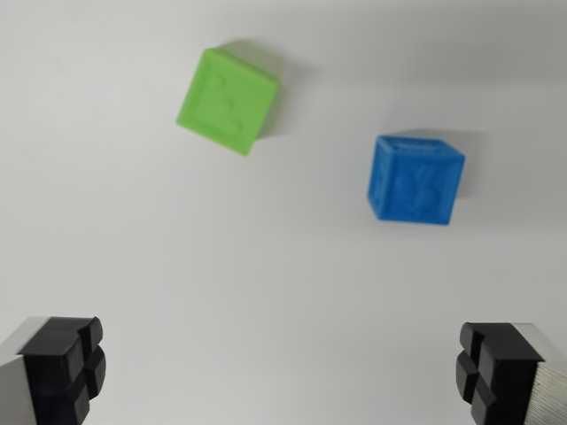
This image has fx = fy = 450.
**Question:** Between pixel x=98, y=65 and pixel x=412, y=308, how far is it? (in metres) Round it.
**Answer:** 0.34 m

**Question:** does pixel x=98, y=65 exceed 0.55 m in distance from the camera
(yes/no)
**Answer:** No

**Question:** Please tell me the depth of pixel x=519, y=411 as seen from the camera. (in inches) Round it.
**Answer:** 4 in

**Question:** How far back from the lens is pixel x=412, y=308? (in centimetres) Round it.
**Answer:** 43 cm

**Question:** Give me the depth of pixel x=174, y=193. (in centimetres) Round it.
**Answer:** 39 cm

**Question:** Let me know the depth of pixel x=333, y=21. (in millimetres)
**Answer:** 339 mm

